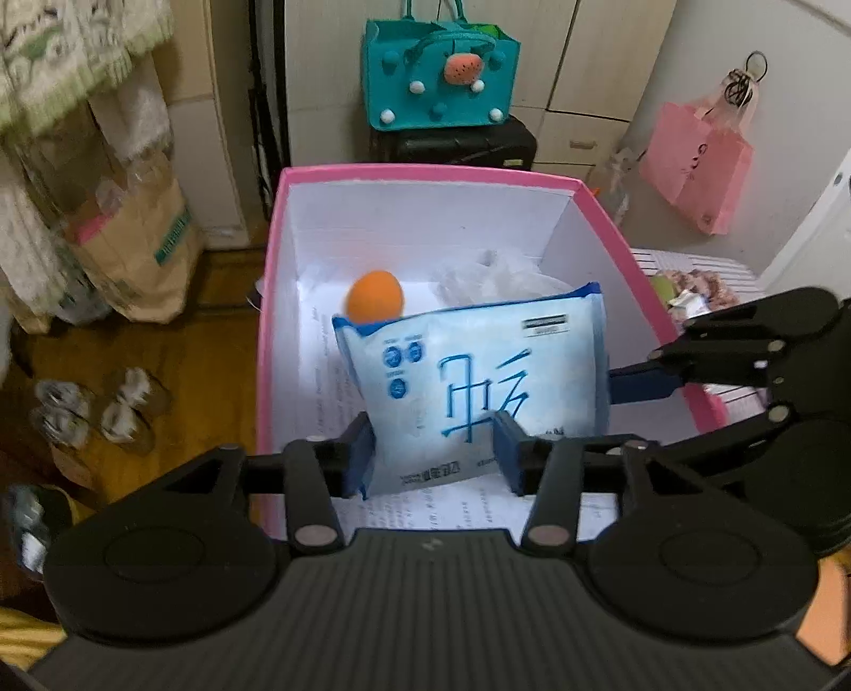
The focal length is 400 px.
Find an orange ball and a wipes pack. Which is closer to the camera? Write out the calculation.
Orange ball: at (376, 298), depth ≈ 25.7 cm
Wipes pack: at (432, 375), depth ≈ 15.0 cm
Depths: 15.0 < 25.7
Answer: wipes pack
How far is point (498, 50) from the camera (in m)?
0.589
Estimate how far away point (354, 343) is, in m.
0.139
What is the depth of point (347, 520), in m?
0.197
